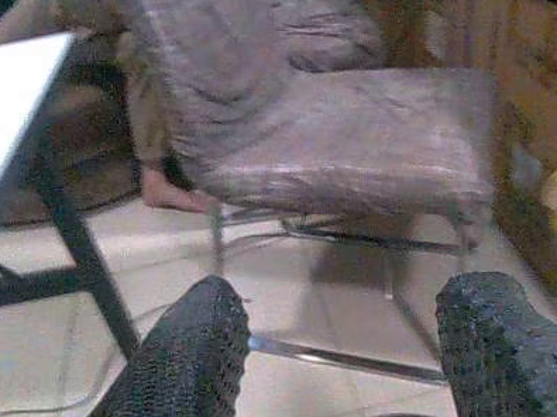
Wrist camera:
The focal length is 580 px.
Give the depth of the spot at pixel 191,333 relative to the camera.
About 77 mm
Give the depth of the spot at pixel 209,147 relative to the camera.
About 909 mm
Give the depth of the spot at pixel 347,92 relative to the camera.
About 1054 mm
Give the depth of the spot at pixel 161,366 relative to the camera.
About 71 mm
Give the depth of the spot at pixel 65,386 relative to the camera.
About 1120 mm
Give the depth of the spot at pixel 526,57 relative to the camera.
About 1072 mm
